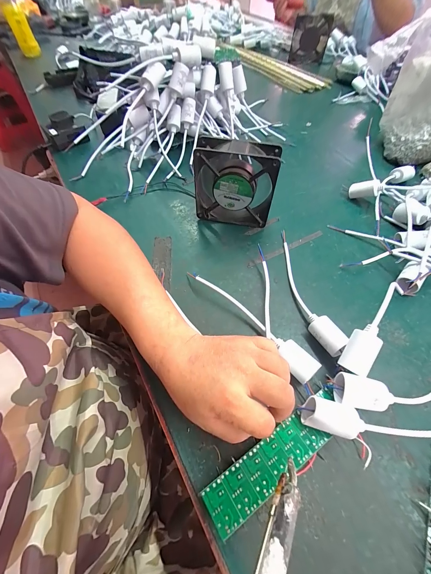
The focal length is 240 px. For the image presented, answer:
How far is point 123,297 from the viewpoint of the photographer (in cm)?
25.5

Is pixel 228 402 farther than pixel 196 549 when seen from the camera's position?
No

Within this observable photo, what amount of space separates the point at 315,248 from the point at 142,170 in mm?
387

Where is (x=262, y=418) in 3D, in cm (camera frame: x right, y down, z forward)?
(3.8, 10.7, 19.4)

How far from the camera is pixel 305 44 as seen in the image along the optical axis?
31.84 inches

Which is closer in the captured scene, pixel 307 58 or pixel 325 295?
pixel 325 295

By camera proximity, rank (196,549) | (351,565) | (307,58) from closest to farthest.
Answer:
(351,565) → (196,549) → (307,58)

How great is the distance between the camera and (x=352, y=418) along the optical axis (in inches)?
8.85

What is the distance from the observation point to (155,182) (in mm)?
479

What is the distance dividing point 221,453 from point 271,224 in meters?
0.34

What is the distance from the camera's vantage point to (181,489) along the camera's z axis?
333 mm

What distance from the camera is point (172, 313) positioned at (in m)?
0.26

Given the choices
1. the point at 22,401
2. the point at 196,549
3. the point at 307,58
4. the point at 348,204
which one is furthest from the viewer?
the point at 307,58

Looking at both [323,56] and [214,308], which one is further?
[323,56]

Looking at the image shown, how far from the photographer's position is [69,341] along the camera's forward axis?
0.24 metres

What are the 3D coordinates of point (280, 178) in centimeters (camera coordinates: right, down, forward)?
(12.9, -21.6, 47.8)

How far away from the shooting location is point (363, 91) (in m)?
0.69

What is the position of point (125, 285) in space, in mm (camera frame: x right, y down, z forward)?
(-97, -1, 258)

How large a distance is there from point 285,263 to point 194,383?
0.24 m

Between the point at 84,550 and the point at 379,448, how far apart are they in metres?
0.29

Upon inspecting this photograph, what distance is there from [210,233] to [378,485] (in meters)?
0.37

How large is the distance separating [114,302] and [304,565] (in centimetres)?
29.0

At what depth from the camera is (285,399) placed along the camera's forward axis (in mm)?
200
